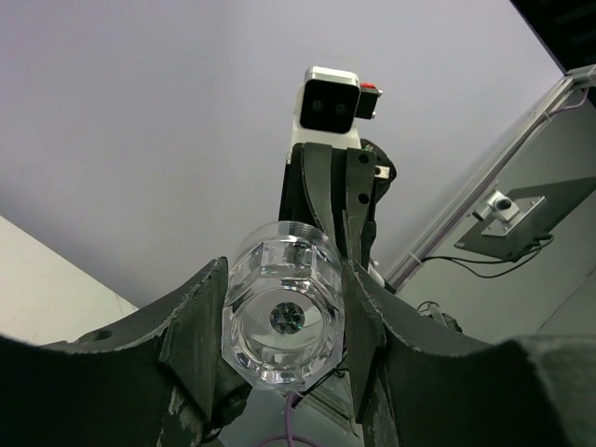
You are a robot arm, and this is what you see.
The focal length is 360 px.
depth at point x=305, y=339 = 13.3 centimetres.
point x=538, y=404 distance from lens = 3.0 centimetres.
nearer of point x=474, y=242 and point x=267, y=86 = Point x=267, y=86.
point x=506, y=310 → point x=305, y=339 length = 260.1 centimetres.
